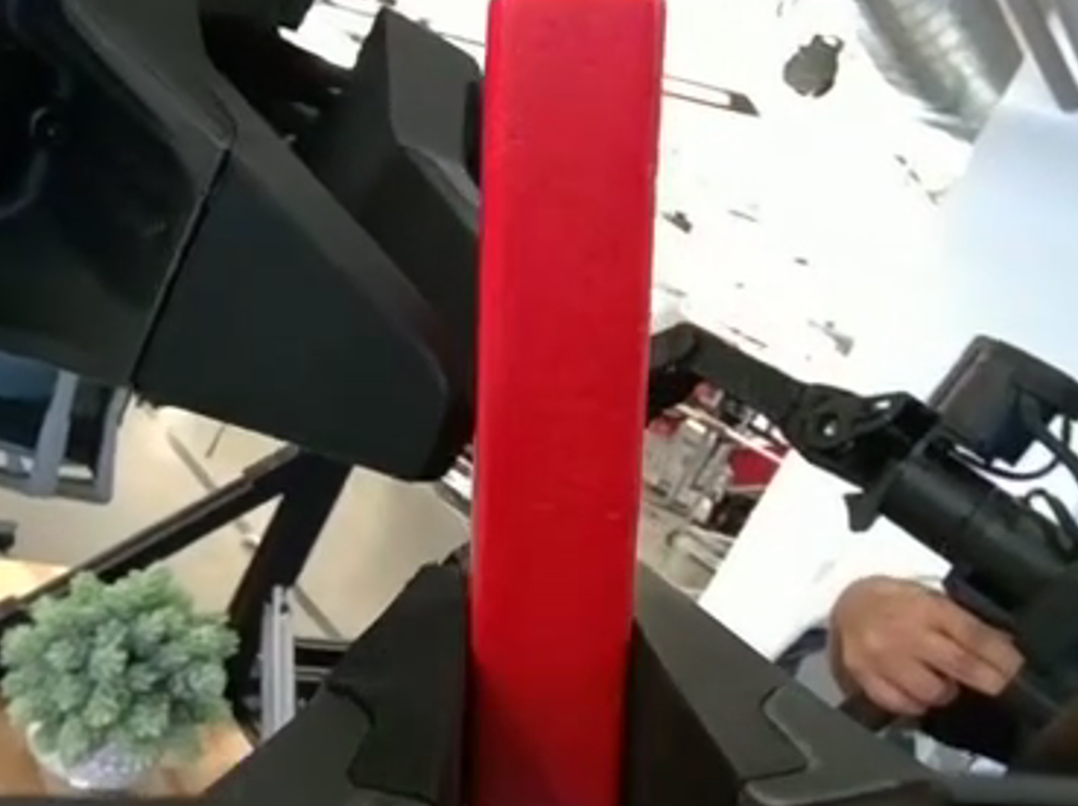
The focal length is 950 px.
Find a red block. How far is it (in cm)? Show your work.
Position in the image: (576, 36)
Endpoints: (475, 474), (642, 483)
Size in the image = sqrt((642 - 475)^2 + (483 - 474)^2) = 167 px
Physical size ≈ 1.5 cm
Distance from the camera = focal length * physical size / size in the image = 950 * 1.5 / 167 = 8.5 cm
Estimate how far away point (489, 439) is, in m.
0.083
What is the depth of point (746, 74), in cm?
389.2
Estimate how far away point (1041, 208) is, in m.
3.239
